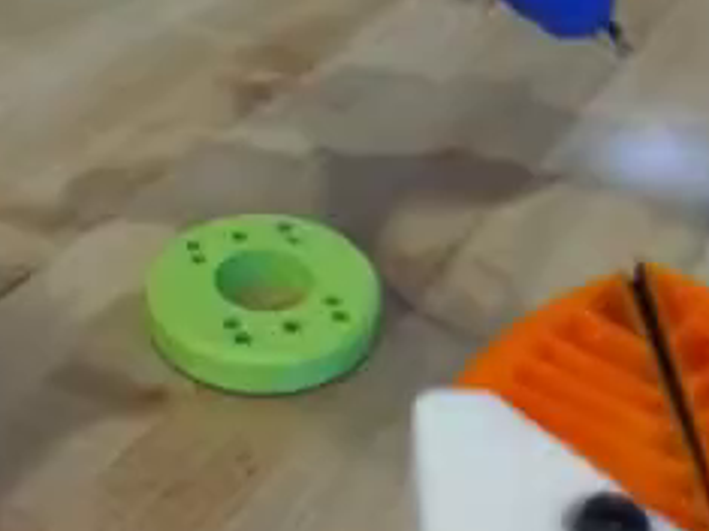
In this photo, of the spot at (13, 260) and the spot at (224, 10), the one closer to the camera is the spot at (13, 260).
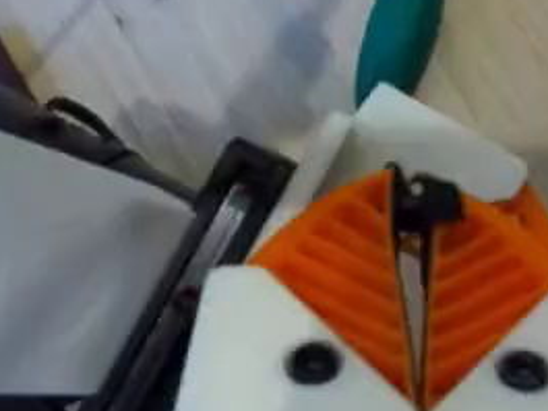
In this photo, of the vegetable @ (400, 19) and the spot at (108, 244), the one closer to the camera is the spot at (108, 244).
